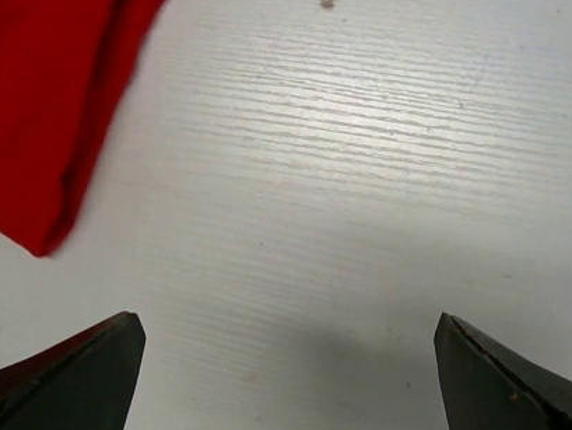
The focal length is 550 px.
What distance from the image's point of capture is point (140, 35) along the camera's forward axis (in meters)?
0.272

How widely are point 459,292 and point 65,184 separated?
19.9cm

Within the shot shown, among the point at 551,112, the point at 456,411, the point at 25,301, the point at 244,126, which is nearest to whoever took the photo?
the point at 456,411

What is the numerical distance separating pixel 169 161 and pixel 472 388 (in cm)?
19.7

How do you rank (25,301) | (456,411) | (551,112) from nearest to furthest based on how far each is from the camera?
(456,411)
(551,112)
(25,301)

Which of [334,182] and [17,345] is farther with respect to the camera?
[17,345]

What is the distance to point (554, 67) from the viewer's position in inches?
9.30

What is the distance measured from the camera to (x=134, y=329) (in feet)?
0.479

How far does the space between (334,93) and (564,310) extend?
14.3 centimetres

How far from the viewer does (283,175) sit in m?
0.263

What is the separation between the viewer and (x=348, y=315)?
25.8cm

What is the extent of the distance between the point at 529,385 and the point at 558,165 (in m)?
0.173

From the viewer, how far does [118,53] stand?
10.68 inches

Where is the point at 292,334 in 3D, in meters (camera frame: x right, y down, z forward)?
(0.004, 0.058, 0.264)

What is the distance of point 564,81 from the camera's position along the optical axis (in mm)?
236

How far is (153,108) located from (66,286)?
0.338ft

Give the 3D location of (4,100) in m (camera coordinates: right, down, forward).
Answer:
(-0.135, -0.055, 0.274)

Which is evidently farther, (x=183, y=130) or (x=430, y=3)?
(x=183, y=130)

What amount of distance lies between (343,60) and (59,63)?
5.23 inches

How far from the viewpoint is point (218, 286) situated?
10.68 inches

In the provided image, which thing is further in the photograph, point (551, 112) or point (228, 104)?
point (228, 104)

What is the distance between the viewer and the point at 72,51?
267 millimetres

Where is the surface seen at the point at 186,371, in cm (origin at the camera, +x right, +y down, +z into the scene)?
(-5.1, 8.0, 27.7)
